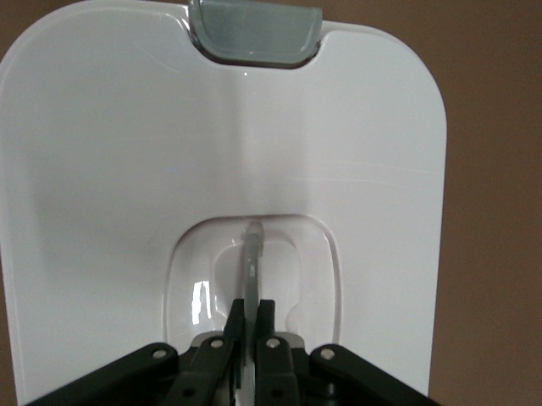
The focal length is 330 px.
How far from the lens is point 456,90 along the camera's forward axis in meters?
0.342

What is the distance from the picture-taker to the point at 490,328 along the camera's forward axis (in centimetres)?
38.8

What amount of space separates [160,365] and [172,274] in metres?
0.070

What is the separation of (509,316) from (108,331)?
0.434 metres

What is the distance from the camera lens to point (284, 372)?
0.096 m

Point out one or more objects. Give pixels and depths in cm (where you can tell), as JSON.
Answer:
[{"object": "clear handle", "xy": [253, 254]}, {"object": "lid", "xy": [127, 169], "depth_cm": 15.8}]

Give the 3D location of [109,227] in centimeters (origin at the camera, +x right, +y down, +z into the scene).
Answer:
(-8.1, 1.0, 16.1)

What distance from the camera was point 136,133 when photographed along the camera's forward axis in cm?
15.6

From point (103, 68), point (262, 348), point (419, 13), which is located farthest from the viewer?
point (419, 13)

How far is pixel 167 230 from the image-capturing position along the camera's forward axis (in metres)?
0.166

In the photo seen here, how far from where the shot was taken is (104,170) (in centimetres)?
15.6

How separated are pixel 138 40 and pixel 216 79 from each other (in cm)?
3.9

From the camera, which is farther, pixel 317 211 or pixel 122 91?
pixel 317 211

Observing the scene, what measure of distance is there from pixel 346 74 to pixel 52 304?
0.189 m

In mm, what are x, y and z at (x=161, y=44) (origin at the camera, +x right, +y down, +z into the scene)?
(-52, -76, 152)

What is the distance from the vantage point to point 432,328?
202mm

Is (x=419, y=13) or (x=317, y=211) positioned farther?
(x=419, y=13)

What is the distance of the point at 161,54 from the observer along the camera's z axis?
15.3 cm
